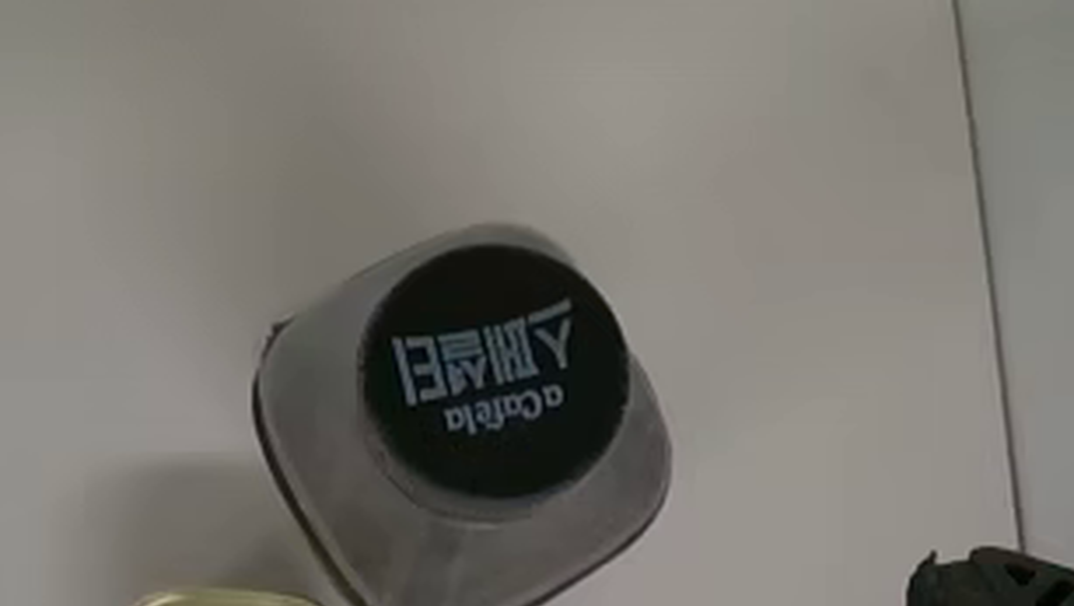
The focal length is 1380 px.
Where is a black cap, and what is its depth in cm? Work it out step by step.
Pixel: (498, 369)
Edges: (362, 373), (627, 373)
Size in pixels = 627 − 362 = 265 px
Real size ≈ 3.8 cm
Distance = focal length × real size ÷ size in pixels = 1380 × 3.8 ÷ 265 = 19.8 cm
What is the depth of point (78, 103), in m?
0.358
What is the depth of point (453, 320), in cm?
19.7
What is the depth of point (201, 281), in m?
0.357
